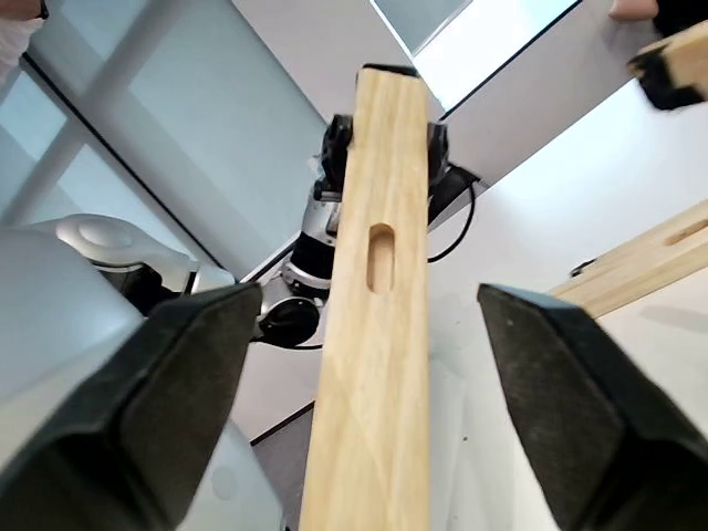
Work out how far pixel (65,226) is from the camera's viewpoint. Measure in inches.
10.3 in
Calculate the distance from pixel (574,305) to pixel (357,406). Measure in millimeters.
58 mm
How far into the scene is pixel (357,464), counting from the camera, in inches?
3.4 in
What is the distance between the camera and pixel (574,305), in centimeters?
7.0 cm
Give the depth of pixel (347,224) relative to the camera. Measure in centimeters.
11.9 cm
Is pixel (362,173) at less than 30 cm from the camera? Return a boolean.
true
